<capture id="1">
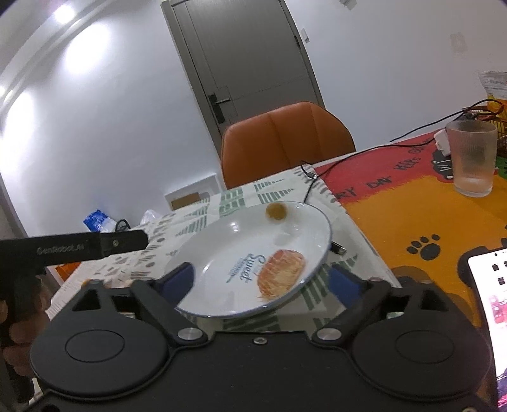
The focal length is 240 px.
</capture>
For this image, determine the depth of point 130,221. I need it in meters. 1.84m
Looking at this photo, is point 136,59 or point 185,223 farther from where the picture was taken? point 136,59
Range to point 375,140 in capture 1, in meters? 1.09m
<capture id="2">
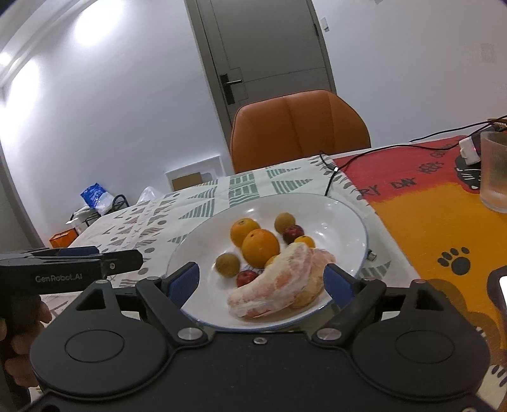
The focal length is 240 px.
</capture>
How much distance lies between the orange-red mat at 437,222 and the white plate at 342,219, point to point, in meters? 0.13m
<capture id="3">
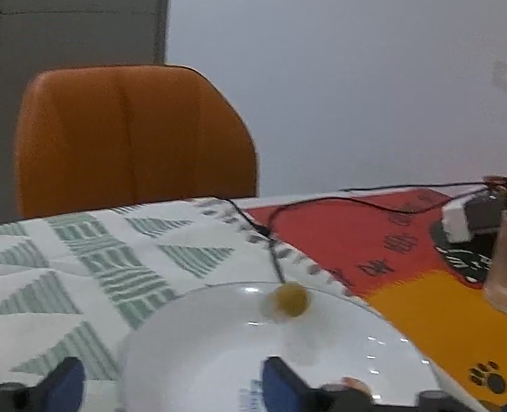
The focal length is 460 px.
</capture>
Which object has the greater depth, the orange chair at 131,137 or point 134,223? the orange chair at 131,137
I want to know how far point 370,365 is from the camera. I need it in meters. 0.31m
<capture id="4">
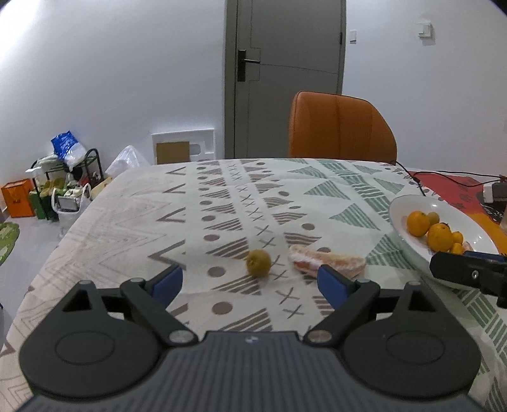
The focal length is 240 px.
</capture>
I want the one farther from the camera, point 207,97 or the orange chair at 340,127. point 207,97
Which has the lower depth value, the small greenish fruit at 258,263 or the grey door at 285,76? the small greenish fruit
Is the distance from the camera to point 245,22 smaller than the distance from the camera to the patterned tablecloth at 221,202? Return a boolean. false
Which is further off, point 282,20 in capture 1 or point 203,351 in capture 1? point 282,20 in capture 1
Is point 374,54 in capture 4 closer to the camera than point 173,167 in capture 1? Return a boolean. true
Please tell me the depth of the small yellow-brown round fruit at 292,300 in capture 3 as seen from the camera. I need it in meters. 0.34m
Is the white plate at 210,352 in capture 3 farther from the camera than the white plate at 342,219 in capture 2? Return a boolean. true
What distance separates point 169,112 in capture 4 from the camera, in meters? 1.45m
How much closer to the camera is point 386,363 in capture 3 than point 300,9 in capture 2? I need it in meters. 0.92m
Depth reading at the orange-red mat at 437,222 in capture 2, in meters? 0.23m
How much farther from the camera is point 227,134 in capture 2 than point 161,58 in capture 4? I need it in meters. 0.39m
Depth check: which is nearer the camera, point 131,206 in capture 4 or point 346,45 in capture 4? point 131,206 in capture 4
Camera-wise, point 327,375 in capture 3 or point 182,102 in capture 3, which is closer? point 327,375 in capture 3
